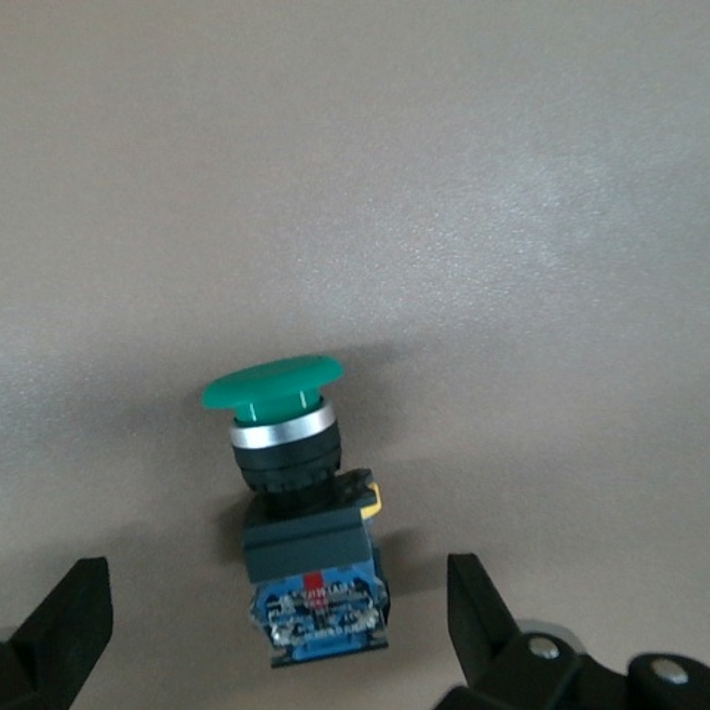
(1) What's the sideways correction so the jaws line up with the green push button near (283, 460), in centimeters?
Solution: 0.2 centimeters right to line up with the green push button near (283, 460).
(2) Looking through the gripper camera, what's the vertical distance between the gripper's aim line and the green push button near (283, 460), in centimeters?
Solution: 3.6 centimeters up.
